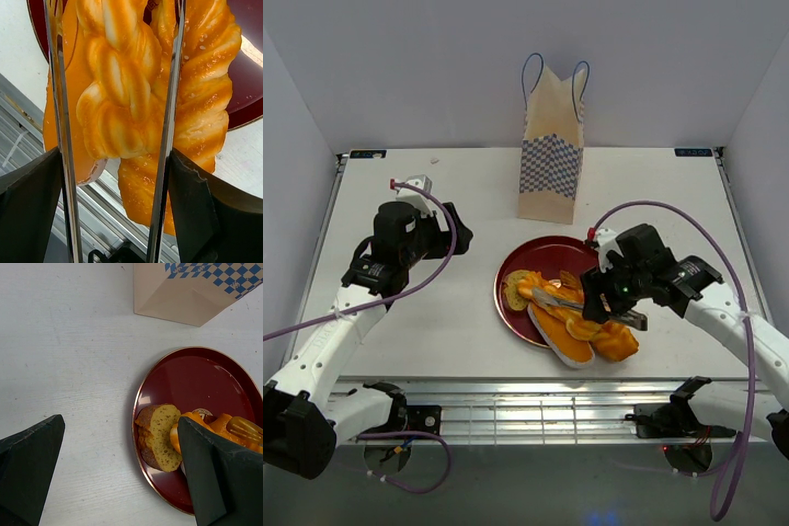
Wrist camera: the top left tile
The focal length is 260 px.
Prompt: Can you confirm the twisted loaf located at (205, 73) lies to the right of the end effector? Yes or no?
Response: Yes.

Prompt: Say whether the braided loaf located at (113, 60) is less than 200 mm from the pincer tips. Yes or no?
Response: Yes.

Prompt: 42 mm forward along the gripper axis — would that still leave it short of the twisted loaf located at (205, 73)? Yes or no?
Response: Yes.

